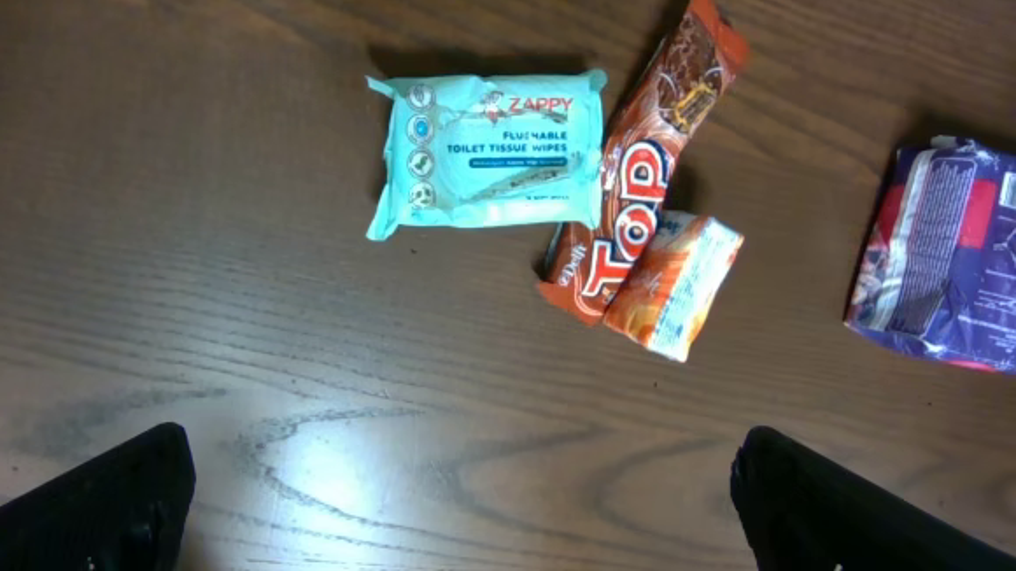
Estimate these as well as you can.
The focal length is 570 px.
Q1. How far should the jaws open to grab the small orange packet, in metres?
A1. 0.043

Q2. What would the small orange packet measure tip to tip, in metres?
A2. 0.071

Q3. Tell me how far into the scene the teal wipes pack sits, measured from the camera. Measure in metres.
A3. 0.275

Q4. How much distance separates the camera from the orange Top bar, in metres?
A4. 0.297

